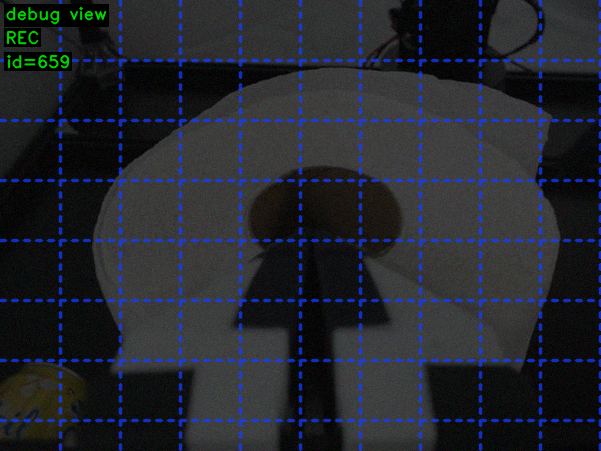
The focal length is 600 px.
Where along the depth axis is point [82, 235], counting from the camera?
Approximately 51.3 cm
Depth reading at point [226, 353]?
Approximately 6.7 cm
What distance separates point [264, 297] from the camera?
Approximately 8.1 cm
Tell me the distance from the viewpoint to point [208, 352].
Approximately 6.7 cm
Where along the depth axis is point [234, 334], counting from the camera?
Approximately 7.0 cm
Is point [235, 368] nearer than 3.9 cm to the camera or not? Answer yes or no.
No
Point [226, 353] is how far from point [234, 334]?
Approximately 0.4 cm
